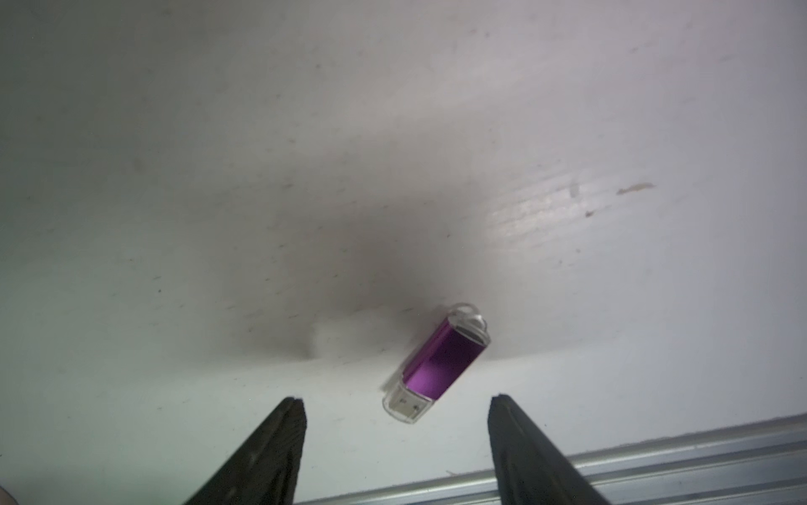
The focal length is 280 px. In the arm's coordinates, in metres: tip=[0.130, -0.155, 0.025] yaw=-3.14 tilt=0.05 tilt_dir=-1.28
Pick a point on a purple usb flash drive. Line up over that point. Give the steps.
Purple usb flash drive: pixel (436, 363)
Spot straight below the gripper: (400, 370)
Gap right in the picture ≈ 0.013 m
Gap up in the picture ≈ 0.006 m
Picture right, in the arm's axes = (cos(yaw), sin(yaw)) = (cos(-3.14), sin(-3.14)) = (-1.000, -0.002)
Picture up, in the arm's axes = (-sin(yaw), cos(yaw)) = (0.002, -1.000)
Move = gap right × picture right + gap up × picture up = 0.013 × (-1.000, -0.002) + 0.006 × (0.002, -1.000) = (-0.013, -0.006) m
Goal = tip + move = (0.130, -0.155) + (-0.013, -0.006) = (0.117, -0.161) m
Length of the move = √((-0.013)² + (-0.006)²) = 0.014 m
Lined up to begin with (within 0.02 m)? 0.014 < 0.02, so yes
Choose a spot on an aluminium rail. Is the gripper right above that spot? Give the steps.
Aluminium rail: pixel (655, 450)
Spot straight below the gripper: (400, 370)
Gap right in the picture ≈ 0.118 m
Gap up in the picture ≈ -0.049 m
Picture right, in the arm's axes = (cos(yaw), sin(yaw)) = (cos(-3.14), sin(-3.14)) = (-1.000, -0.002)
Picture up, in the arm's axes = (-sin(yaw), cos(yaw)) = (0.002, -1.000)
Move = gap right × picture right + gap up × picture up = 0.118 × (-1.000, -0.002) + (-0.049) × (0.002, -1.000) = (-0.118, 0.049) m
Goal = tip + move = (0.130, -0.155) + (-0.118, 0.049) = (0.012, -0.106) m
Length of the move = √((-0.118)² + 0.049²) = 0.128 m
Lined up (within 0.02 m)? 0.128 ≥ 0.02, so no
